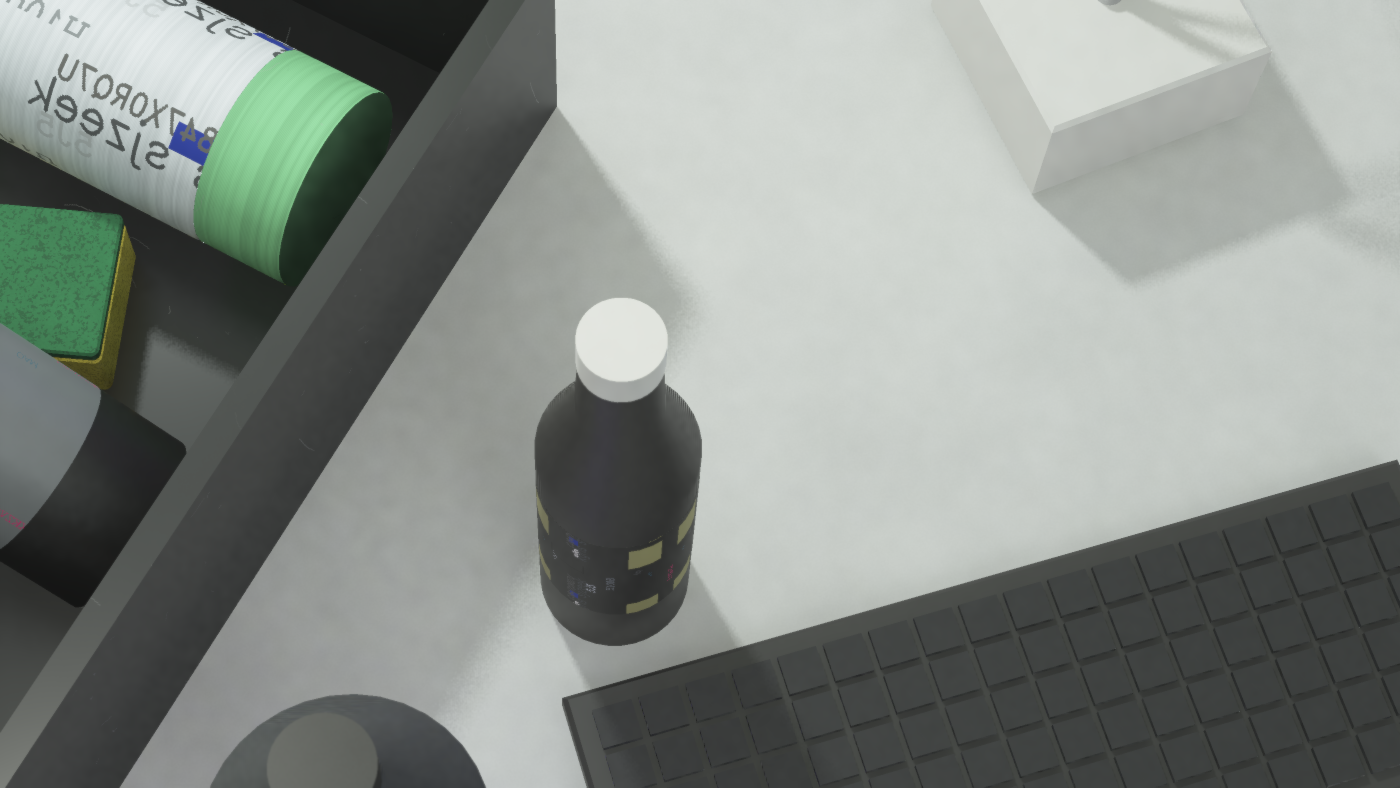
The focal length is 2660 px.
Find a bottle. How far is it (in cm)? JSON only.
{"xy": [617, 482], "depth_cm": 92.0}
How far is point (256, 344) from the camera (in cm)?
110.6
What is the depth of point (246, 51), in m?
1.065
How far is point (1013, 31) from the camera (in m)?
1.116
